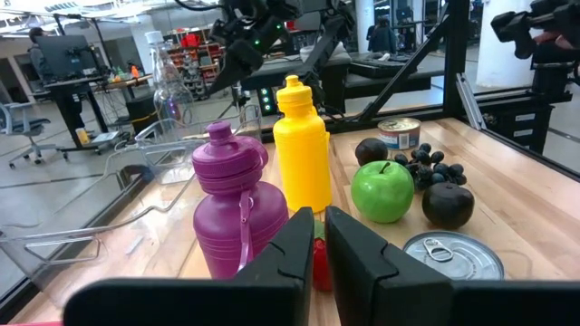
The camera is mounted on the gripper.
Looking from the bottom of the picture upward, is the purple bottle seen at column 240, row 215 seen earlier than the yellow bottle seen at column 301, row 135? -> Yes
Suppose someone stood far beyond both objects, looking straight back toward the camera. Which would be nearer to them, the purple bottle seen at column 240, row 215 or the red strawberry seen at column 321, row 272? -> The red strawberry
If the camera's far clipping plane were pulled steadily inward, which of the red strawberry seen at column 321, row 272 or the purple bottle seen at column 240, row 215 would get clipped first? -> The red strawberry
